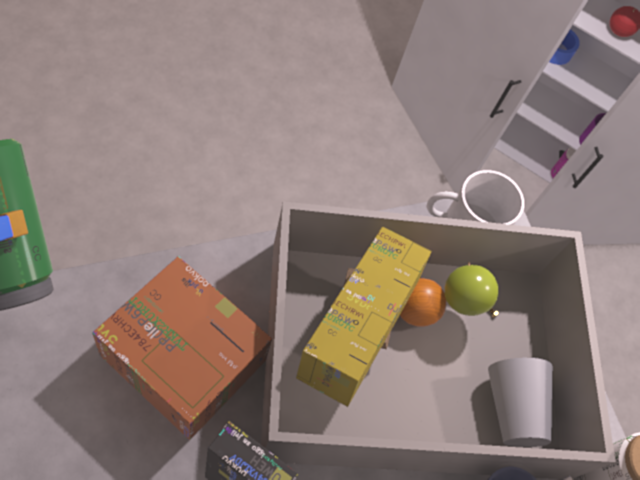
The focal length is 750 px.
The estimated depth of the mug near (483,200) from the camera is 111.5 centimetres.
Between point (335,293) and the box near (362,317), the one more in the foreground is the box near (362,317).
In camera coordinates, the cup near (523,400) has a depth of 92.4 centimetres.
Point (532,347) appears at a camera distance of 103.9 centimetres.
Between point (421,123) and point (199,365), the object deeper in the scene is point (421,123).
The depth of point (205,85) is 229.7 centimetres.
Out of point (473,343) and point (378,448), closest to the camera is point (378,448).
